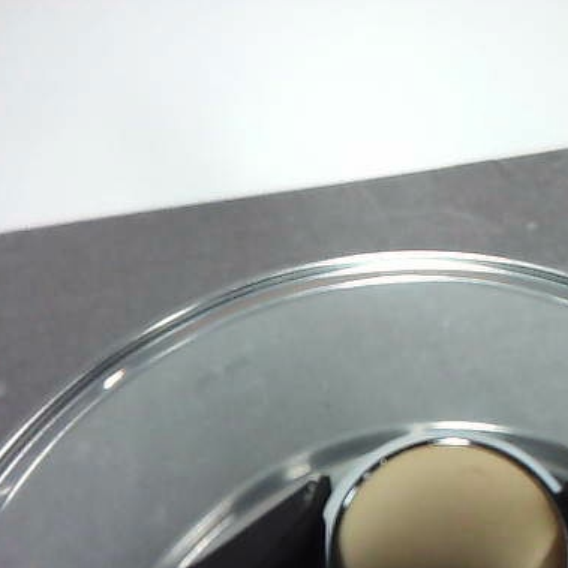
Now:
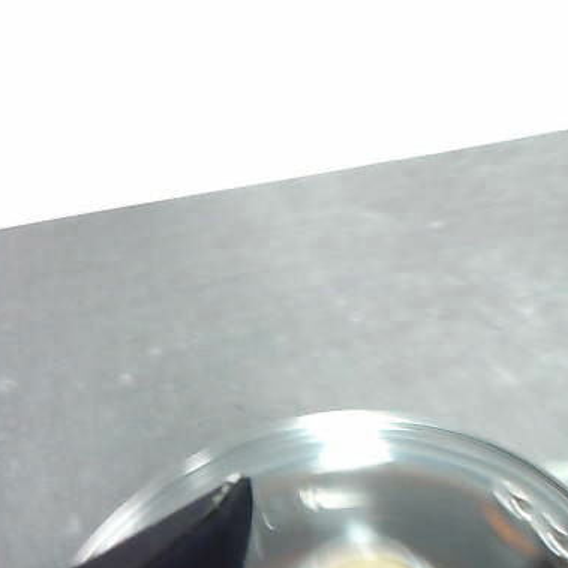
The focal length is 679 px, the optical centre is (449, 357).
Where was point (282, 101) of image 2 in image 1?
[381, 97]
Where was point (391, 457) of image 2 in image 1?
hidden
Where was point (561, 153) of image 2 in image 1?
out of view
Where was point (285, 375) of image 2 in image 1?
[375, 375]
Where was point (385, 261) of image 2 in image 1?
hidden
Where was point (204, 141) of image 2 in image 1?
[302, 137]
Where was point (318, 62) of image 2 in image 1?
[419, 57]
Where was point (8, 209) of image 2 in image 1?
[111, 200]
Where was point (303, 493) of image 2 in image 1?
hidden
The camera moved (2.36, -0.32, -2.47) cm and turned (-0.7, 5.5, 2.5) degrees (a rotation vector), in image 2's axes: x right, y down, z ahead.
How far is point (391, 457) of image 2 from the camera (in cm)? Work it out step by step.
In image 1: hidden, so can't triangulate
Estimated depth ~ 32.9 cm
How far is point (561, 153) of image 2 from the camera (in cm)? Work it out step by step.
In image 1: out of view, so can't triangulate
Estimated depth ~ 82.2 cm
